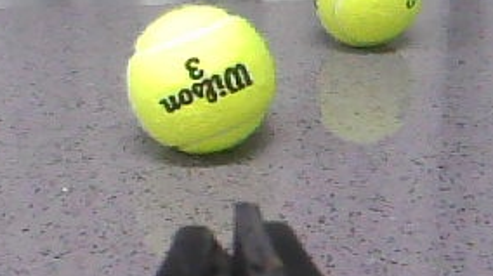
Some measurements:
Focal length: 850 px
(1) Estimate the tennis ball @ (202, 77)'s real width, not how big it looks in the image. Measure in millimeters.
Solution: About 66 millimeters across.
